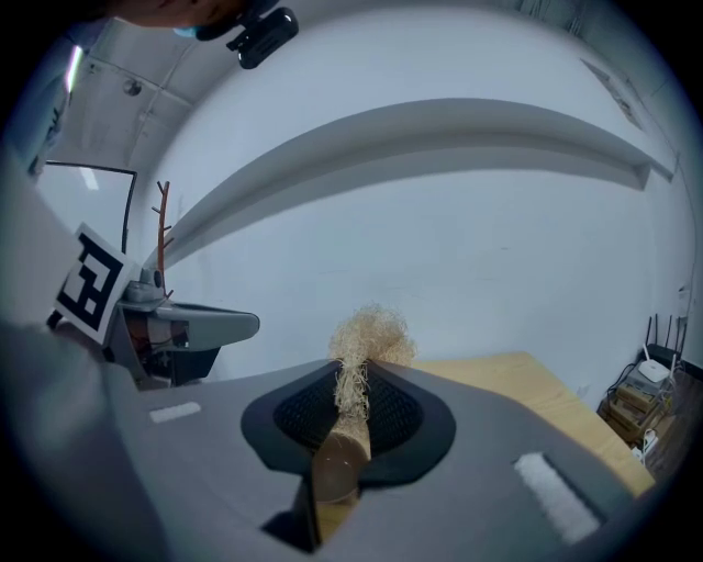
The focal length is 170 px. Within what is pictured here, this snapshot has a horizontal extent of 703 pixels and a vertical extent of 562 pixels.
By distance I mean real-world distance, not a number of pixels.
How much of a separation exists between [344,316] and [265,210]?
54.8 cm

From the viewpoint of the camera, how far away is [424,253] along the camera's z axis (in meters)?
0.442

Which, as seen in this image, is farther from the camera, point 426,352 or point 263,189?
point 263,189

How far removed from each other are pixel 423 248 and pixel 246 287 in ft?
2.408

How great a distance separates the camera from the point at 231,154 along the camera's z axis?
48.9cm

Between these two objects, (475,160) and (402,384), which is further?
(475,160)

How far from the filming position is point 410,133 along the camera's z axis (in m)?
0.404

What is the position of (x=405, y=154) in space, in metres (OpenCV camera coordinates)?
(0.166, -0.401, 0.441)

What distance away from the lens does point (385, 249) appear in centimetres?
47.9

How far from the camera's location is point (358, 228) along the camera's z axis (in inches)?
19.80

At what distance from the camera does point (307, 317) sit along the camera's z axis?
57.6 centimetres

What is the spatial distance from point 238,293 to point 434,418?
0.872 m

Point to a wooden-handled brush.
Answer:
(368, 335)

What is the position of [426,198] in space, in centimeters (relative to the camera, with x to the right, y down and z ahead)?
(21.2, -23.8, 43.1)

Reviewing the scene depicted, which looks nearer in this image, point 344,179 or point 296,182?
point 344,179

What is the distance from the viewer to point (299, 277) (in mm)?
580

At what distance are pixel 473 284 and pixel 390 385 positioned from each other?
450 millimetres

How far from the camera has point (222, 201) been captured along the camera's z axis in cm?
63.6
